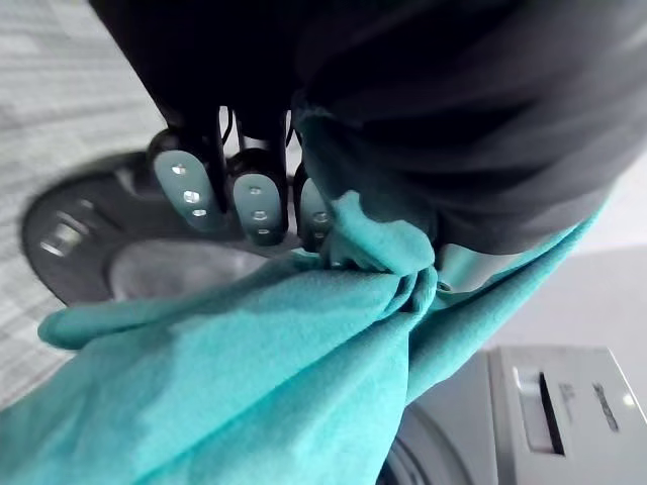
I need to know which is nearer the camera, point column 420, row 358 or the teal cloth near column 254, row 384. The teal cloth near column 254, row 384
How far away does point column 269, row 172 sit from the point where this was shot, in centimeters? 9.2 centimeters
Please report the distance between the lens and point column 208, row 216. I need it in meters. 0.109 meters
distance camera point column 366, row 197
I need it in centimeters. 7.5 centimeters
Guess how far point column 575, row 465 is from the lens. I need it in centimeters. 25.8 centimeters
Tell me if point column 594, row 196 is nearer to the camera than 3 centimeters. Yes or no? No
